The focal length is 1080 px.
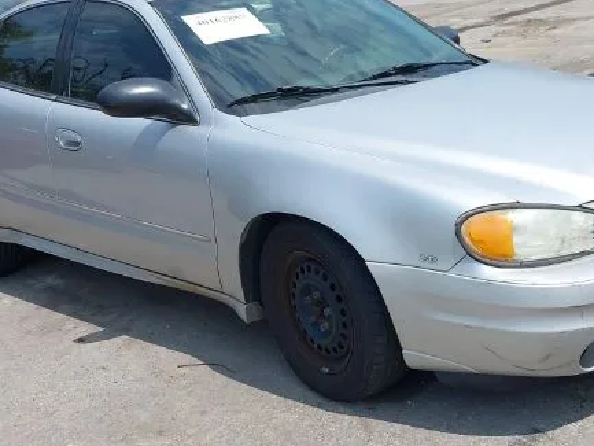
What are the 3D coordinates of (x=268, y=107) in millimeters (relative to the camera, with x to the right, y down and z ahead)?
(-116, -470, 4411)

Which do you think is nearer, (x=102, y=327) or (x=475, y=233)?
(x=475, y=233)

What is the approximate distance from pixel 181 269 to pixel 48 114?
46.4 inches

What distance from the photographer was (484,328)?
11.7 feet

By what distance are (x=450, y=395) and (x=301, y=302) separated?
0.67m

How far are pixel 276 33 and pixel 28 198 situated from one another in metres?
1.66

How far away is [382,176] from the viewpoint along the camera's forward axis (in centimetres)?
377

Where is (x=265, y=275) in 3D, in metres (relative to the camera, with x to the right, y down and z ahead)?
(-0.12, 0.20, 4.27)

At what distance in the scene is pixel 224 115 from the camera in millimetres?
4390

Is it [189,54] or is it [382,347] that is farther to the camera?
[189,54]

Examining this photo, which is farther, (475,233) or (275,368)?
(275,368)

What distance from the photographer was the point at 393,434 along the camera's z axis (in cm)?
388

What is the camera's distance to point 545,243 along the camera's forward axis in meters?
3.51

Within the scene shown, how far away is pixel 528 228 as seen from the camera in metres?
3.51

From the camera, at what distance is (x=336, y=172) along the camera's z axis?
3890mm

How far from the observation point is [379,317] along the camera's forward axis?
3811mm

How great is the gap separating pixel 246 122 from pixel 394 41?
1.09 meters

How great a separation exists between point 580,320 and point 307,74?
1.74 metres

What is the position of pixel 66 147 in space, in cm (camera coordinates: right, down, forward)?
(-108, -36, 516)

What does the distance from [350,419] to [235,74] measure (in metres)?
1.53

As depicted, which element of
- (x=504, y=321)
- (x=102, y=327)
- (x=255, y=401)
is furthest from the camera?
(x=102, y=327)

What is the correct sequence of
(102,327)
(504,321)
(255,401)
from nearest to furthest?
(504,321)
(255,401)
(102,327)

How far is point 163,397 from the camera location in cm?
452
